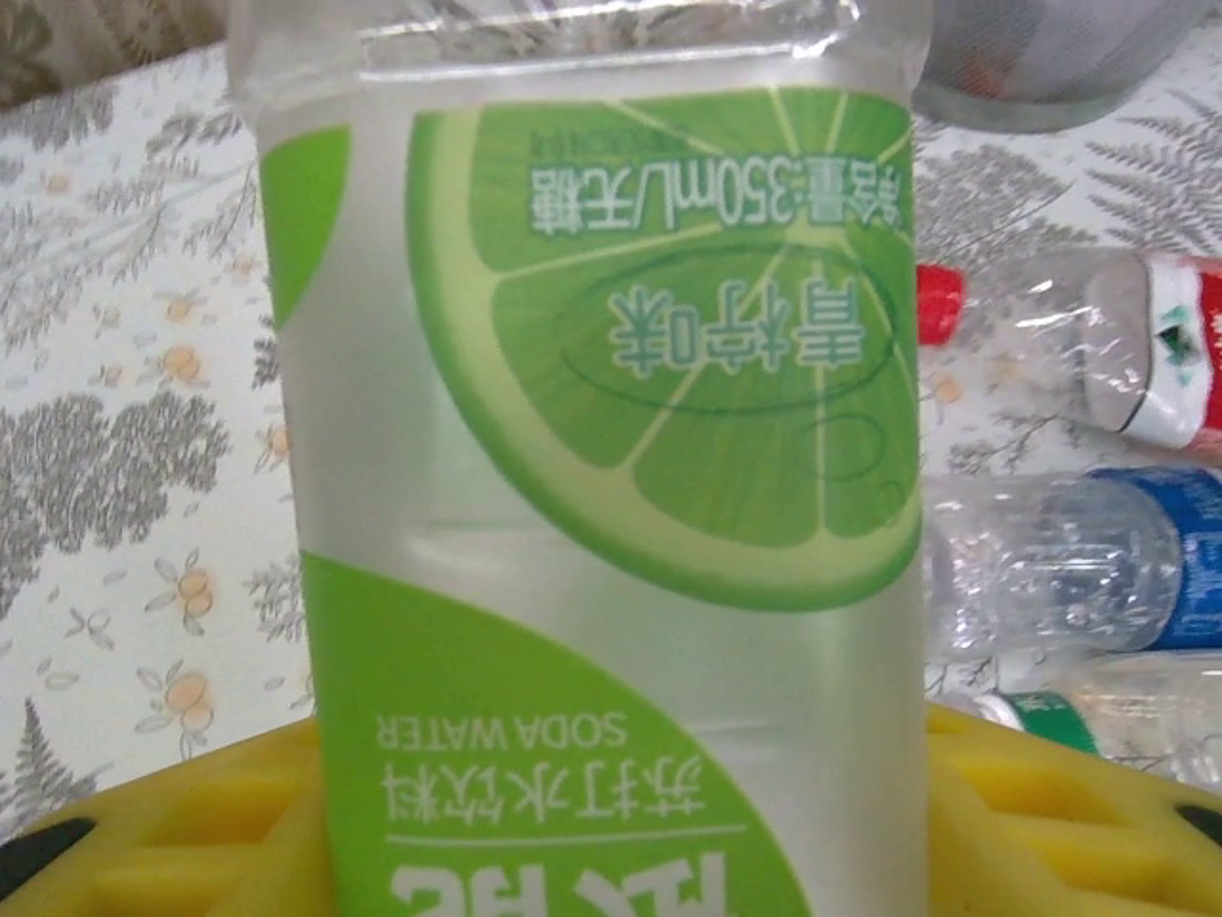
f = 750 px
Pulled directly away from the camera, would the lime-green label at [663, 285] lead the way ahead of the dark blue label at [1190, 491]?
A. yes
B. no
B.
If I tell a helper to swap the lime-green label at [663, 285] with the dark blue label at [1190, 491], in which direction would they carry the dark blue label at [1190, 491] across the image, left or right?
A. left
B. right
A.
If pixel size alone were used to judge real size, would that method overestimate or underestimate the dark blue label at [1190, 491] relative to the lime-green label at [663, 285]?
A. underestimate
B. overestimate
A.
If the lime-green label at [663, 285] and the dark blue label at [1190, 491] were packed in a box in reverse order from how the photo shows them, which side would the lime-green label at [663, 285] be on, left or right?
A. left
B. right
B.
